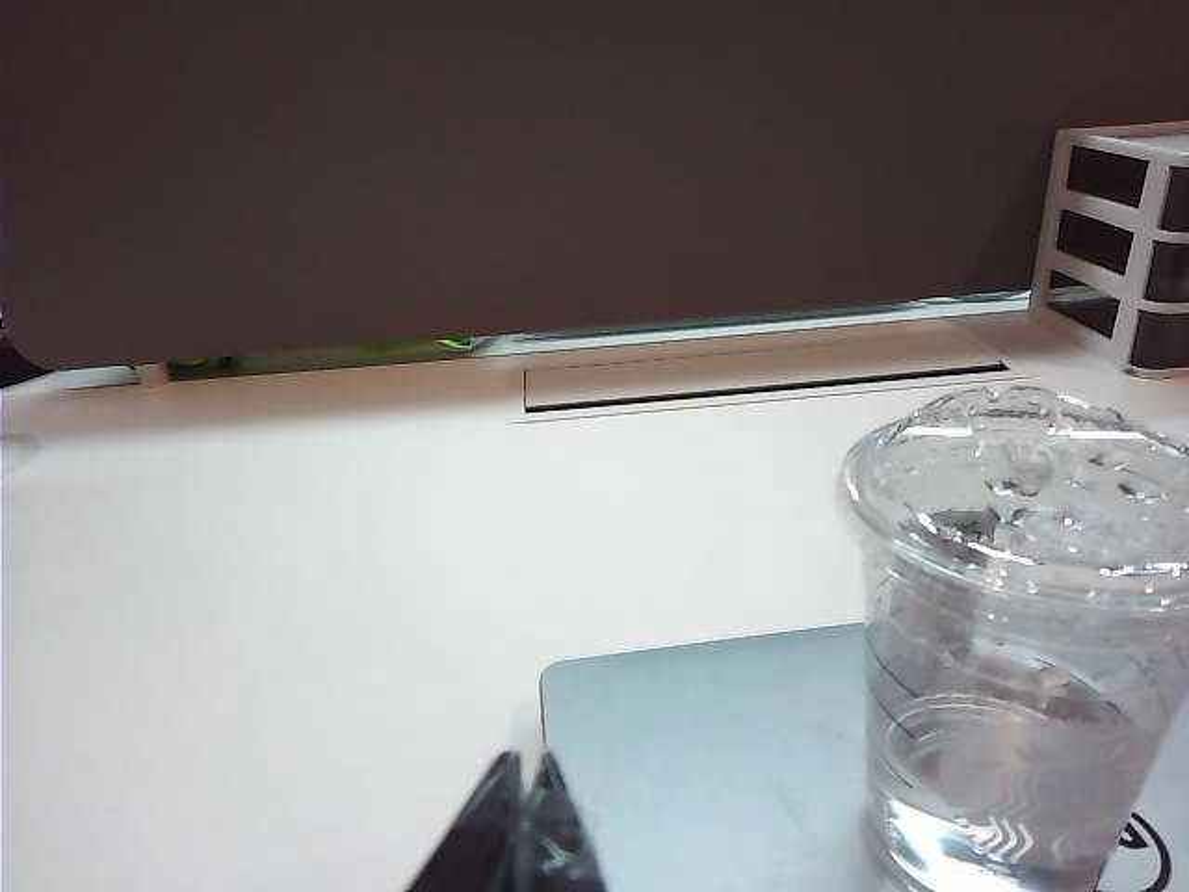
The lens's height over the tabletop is 0.246 metres.
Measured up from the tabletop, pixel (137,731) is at 0.000 metres.
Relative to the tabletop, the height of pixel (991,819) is 0.066 metres.
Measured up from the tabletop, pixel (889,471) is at 0.145 metres.
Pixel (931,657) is 0.111 metres above the tabletop.
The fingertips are 0.171 metres off the tabletop.
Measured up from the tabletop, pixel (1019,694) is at 0.108 metres.
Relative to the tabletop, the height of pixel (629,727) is 0.021 metres.
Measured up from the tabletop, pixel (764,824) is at 0.021 metres.
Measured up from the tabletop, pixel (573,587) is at 0.000 metres.
